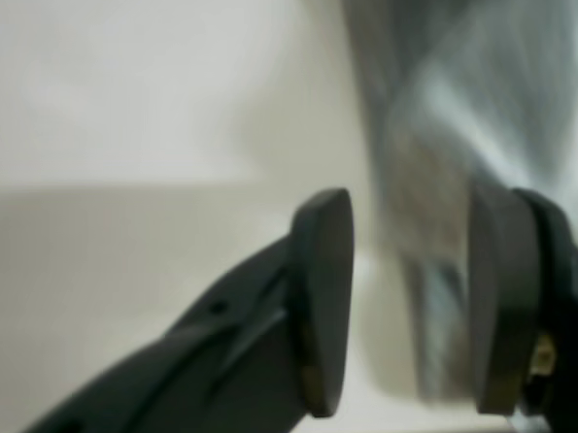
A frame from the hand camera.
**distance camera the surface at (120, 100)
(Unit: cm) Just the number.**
17.9

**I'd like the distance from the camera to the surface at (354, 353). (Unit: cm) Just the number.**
17.7

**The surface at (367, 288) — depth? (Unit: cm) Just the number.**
17.0

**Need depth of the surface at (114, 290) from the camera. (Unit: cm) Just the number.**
19.6

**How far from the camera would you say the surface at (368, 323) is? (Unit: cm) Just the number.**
17.3

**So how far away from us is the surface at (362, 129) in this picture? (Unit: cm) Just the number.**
15.9

